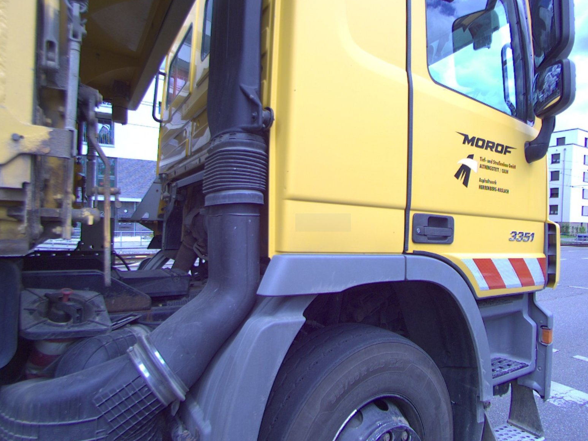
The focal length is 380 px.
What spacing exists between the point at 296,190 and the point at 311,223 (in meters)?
0.14

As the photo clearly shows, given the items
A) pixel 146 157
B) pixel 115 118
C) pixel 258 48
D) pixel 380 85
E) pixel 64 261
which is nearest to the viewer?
pixel 258 48

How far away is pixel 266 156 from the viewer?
148 centimetres

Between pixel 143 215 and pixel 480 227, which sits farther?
pixel 143 215

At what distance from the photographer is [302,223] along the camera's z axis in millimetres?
1435

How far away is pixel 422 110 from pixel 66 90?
2777 millimetres

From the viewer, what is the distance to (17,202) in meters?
1.14

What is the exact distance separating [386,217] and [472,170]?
27.6 inches

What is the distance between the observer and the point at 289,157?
1.50m

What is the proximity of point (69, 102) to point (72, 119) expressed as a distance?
4.7 inches

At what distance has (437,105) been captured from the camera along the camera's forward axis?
4.40 ft

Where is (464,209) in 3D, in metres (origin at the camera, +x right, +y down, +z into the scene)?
(0.76, -0.05, 1.66)

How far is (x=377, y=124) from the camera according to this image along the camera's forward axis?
4.86 feet

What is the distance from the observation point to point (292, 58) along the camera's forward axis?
3.89 feet

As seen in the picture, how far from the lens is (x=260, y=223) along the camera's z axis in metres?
1.39

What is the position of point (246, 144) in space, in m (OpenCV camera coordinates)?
(-0.17, -0.27, 1.39)

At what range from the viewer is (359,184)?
1506mm

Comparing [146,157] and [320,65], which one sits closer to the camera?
[320,65]

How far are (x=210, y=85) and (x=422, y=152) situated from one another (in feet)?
2.47

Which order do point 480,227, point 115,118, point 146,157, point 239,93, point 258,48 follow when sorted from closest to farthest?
1. point 258,48
2. point 239,93
3. point 480,227
4. point 115,118
5. point 146,157

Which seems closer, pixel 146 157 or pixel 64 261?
pixel 64 261

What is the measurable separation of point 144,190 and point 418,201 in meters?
2.26

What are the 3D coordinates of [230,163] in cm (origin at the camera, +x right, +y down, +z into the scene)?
(-22, -19, 130)
